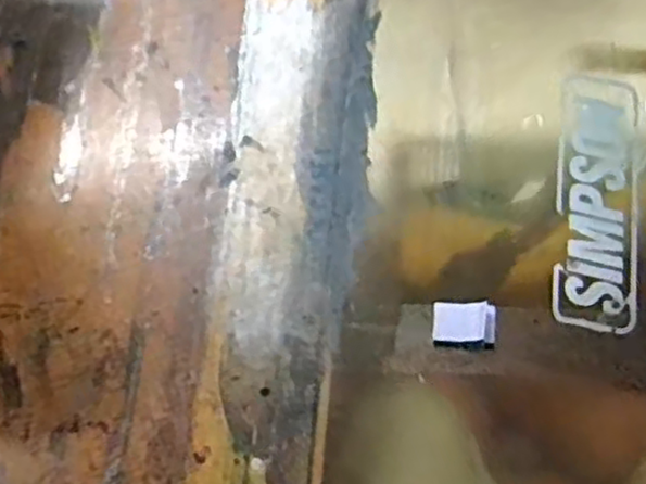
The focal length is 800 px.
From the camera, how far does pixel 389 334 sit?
22.05 inches

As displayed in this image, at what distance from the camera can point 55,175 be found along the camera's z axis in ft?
2.02

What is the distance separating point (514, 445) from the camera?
0.82m

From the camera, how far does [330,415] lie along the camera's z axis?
0.54 metres

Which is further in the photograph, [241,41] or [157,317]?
[241,41]

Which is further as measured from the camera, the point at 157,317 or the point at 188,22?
the point at 188,22

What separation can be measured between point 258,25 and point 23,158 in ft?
0.67

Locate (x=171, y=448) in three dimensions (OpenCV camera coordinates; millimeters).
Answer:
(-100, 139, 536)

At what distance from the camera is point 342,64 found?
2.041ft

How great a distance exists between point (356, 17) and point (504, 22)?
22.87 inches

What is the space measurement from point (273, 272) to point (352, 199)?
80 millimetres

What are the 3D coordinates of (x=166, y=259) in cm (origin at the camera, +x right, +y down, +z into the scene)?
(-11.0, 1.4, 58.3)

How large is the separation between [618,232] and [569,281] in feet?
0.16

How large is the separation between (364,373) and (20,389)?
234 millimetres

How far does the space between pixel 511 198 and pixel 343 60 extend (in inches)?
23.58

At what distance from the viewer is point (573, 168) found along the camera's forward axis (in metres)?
0.58

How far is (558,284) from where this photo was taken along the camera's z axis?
0.55 metres

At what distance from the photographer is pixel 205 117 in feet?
2.03

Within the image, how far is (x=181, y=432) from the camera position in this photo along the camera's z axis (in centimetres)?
53.9

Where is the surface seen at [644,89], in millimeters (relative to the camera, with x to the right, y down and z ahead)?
(241, -113, 587)

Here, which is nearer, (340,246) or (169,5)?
(340,246)
